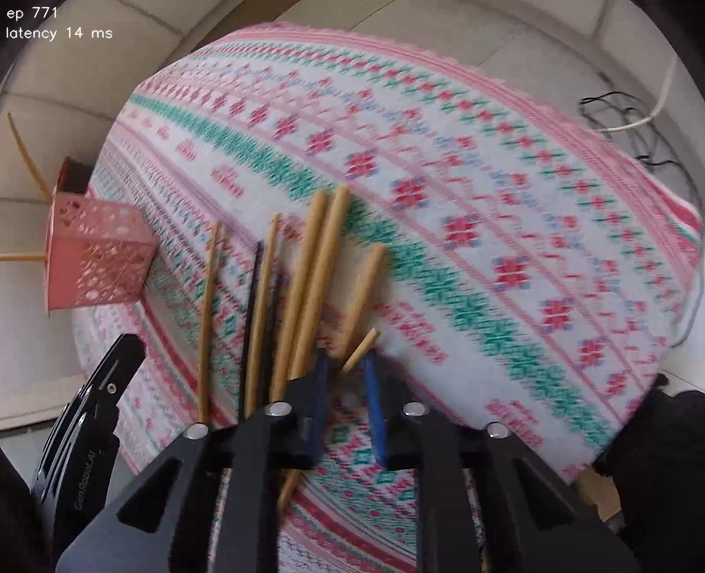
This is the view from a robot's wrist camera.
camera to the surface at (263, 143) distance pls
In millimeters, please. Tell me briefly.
From where the picture was taken, the surface at (263, 143) is about 146 millimetres away.

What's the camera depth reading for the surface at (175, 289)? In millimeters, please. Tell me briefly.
The camera sees the surface at (175, 289) at a depth of 176 millimetres.

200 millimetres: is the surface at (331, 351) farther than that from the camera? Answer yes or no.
No.

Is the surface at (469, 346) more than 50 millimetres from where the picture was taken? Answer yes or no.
Yes.

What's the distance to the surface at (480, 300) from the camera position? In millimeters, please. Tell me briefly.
Looking through the camera, the surface at (480, 300) is about 109 millimetres away.

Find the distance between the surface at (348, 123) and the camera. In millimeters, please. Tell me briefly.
From the viewpoint of this photo, the surface at (348, 123) is 127 millimetres away.

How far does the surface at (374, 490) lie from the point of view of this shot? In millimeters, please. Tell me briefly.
In camera coordinates, the surface at (374, 490) has a depth of 126 millimetres.

